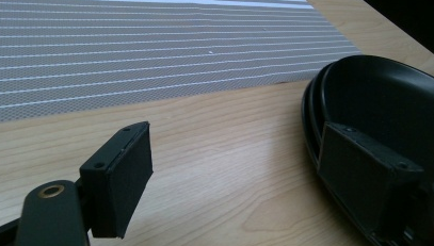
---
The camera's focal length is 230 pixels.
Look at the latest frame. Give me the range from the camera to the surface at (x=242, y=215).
0.154 metres
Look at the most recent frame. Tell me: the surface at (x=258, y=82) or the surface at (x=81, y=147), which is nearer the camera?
the surface at (x=81, y=147)
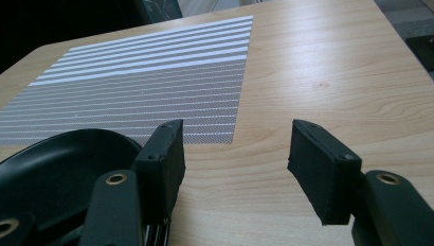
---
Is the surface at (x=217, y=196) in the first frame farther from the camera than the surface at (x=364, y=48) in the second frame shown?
nope
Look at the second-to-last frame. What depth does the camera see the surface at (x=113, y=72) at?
0.196 metres
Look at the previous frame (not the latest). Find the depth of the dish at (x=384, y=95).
0.233 metres
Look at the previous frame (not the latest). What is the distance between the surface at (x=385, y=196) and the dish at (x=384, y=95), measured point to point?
0.213 metres
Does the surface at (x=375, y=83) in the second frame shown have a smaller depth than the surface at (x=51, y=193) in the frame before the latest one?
nope
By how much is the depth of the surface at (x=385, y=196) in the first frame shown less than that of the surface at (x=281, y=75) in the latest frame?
0.215 metres
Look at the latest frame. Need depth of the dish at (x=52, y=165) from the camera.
0.227 metres
